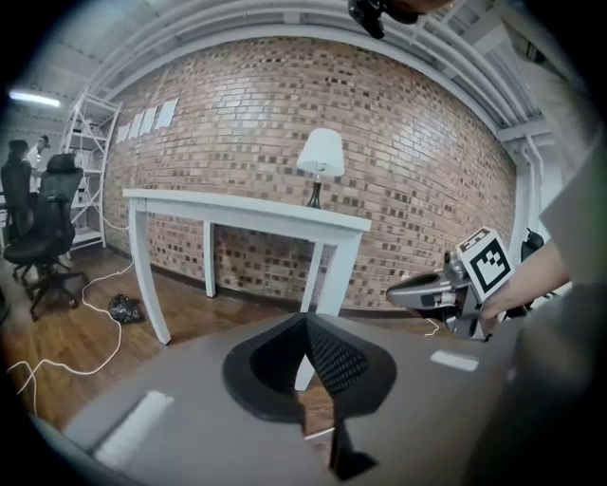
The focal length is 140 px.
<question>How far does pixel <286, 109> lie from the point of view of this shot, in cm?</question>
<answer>75.4 cm</answer>
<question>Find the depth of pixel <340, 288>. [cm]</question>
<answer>35.4 cm</answer>
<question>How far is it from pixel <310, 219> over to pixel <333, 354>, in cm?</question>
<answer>27.8 cm</answer>
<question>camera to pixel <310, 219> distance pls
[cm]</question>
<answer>32.3 cm</answer>
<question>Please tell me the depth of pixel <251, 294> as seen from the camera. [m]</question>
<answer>1.020 m</answer>
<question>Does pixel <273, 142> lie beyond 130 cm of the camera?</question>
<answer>no</answer>
